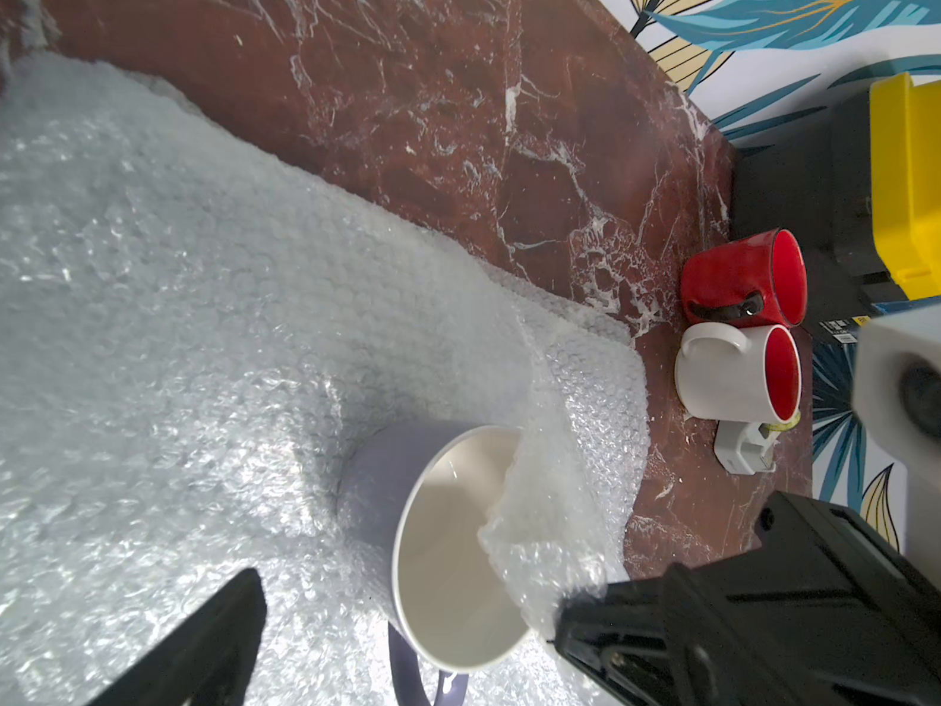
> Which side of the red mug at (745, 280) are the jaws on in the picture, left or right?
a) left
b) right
a) left
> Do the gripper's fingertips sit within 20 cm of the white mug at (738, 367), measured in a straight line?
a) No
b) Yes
a) No
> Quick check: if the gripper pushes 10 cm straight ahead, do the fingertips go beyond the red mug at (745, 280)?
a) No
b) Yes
a) No
